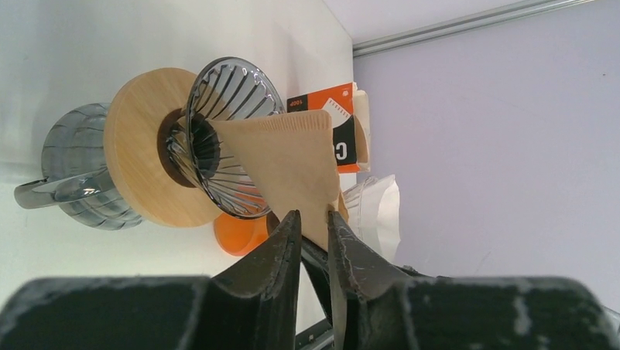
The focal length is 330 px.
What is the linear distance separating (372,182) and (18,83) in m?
0.308

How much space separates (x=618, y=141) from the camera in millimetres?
675

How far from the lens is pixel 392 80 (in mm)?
926

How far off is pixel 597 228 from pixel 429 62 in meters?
0.540

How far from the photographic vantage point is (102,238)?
0.969 ft

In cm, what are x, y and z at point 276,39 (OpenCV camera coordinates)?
(-5.8, -23.7, 58.0)

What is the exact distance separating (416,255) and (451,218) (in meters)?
0.130

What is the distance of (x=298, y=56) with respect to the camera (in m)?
0.644

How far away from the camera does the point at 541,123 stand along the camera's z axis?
74.4 centimetres

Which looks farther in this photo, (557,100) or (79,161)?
(557,100)

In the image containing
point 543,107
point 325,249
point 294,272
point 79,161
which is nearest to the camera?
point 294,272

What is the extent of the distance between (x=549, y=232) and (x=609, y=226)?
0.346 ft

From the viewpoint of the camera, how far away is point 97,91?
0.301 m

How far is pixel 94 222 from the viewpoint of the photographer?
0.888 ft

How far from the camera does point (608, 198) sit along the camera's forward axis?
0.671 metres

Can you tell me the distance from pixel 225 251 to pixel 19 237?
218 millimetres

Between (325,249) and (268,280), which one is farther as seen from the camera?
(325,249)

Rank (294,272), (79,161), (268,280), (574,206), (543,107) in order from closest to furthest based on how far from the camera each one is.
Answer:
1. (268,280)
2. (294,272)
3. (79,161)
4. (574,206)
5. (543,107)

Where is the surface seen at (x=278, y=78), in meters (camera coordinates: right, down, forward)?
(-0.054, -0.166, 0.574)

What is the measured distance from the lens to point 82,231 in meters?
0.281

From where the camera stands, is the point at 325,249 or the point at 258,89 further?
the point at 258,89

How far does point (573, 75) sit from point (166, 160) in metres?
0.875

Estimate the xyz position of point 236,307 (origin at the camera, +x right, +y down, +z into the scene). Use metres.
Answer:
(-0.010, 0.017, 0.044)
